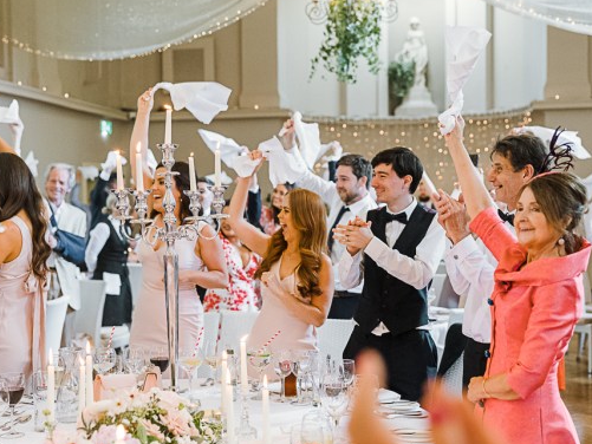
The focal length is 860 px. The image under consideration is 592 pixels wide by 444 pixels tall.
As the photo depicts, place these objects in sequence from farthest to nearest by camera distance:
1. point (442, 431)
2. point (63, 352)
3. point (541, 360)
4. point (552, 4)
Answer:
point (552, 4)
point (63, 352)
point (541, 360)
point (442, 431)

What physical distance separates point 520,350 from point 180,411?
0.97 meters

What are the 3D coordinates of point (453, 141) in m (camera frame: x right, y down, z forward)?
(0.49, -0.25, 2.69)

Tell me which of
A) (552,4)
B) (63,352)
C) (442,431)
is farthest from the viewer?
(552,4)

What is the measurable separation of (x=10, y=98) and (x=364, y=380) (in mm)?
9055

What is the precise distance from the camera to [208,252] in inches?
154

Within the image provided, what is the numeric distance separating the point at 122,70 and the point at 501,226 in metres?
10.2

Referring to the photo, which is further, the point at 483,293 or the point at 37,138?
the point at 37,138

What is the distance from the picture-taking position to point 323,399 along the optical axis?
234 centimetres

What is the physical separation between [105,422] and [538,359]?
3.65 ft

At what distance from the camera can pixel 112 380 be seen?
2.42 meters

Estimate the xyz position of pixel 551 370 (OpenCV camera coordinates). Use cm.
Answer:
(69, 40, 232)

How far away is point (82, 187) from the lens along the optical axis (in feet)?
35.7

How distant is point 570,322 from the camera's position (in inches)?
88.3

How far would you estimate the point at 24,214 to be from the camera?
325 cm

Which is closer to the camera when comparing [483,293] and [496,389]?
[496,389]

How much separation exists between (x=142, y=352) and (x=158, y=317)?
1.14m

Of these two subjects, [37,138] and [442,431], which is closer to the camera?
[442,431]

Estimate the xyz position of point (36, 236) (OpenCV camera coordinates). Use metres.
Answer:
(-0.99, 0.06, 3.28)

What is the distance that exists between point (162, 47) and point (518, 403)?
3.33 m

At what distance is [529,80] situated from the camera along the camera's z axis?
11625 millimetres

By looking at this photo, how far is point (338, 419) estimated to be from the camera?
231cm

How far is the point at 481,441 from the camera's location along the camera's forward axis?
0.64 m
